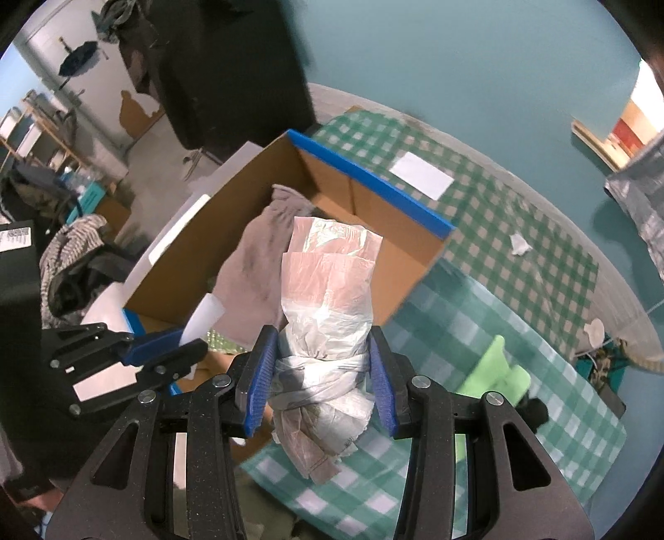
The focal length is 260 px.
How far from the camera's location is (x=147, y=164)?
1.69 metres

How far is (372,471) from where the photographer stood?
0.766ft

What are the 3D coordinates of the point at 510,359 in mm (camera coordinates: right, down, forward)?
(241, 115, 246)

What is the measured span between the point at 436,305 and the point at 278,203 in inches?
9.05

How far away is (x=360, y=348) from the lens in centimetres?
10.8

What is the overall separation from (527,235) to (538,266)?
0.341 feet

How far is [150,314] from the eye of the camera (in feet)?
0.93

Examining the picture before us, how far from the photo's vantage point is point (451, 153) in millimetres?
723

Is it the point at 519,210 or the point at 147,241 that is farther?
the point at 147,241

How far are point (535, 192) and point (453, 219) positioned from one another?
1.125 ft

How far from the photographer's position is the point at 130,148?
1.92 metres

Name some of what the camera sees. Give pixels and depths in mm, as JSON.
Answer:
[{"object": "green cloth", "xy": [494, 370], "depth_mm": 245}, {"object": "knotted plastic bag", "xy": [328, 298], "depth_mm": 104}, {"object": "checked tabletop", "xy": [518, 232], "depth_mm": 608}]

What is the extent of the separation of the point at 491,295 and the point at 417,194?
52.7 centimetres

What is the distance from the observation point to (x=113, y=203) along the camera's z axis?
4.403 feet

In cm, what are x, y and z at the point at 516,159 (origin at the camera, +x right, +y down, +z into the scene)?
(60.5, -33.8, 56.6)

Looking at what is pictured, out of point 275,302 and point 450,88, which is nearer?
point 275,302

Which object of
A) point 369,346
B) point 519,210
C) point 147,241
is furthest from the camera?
point 147,241

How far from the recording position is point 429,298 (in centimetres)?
29.4
